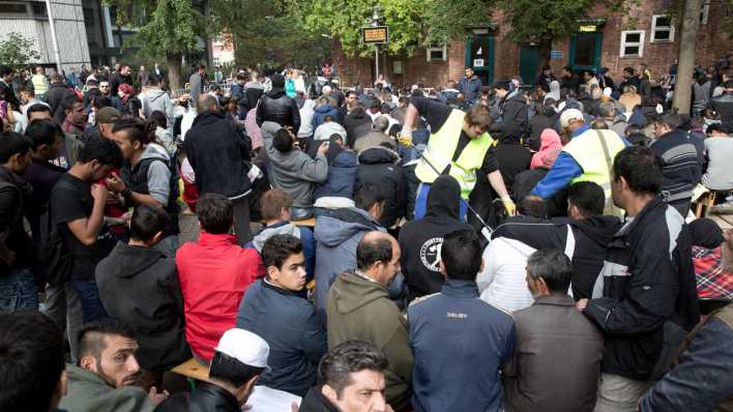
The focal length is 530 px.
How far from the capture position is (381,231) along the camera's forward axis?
3506mm

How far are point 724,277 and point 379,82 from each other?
14.3 meters

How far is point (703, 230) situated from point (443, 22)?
15557 mm

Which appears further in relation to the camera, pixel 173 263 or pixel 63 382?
pixel 173 263

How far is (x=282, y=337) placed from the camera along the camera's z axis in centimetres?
302

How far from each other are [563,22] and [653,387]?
16.5 m

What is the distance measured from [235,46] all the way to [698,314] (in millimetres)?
32708

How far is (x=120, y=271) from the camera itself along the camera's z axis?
335 cm

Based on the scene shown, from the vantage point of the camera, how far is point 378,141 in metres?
6.77

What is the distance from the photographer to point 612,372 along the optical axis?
2.98 metres

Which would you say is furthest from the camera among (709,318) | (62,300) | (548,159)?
(548,159)

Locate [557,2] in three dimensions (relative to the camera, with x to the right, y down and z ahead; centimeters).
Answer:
(581, -618, 1616)

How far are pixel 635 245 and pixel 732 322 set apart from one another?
0.79 meters

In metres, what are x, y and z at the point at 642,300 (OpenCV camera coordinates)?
(1.42, 0.49, 2.73)

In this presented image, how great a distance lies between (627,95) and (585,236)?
356 inches

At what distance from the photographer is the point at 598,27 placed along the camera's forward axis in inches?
863

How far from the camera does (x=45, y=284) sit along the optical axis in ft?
12.9

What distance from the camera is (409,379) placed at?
2.85 meters

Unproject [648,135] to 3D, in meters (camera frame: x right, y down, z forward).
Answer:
(3.91, -0.98, 7.38)

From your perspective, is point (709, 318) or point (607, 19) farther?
point (607, 19)

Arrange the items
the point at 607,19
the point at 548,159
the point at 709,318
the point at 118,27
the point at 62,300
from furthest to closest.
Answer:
the point at 118,27 → the point at 607,19 → the point at 548,159 → the point at 62,300 → the point at 709,318

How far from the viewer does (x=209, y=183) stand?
5430 mm

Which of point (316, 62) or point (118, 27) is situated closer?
point (118, 27)
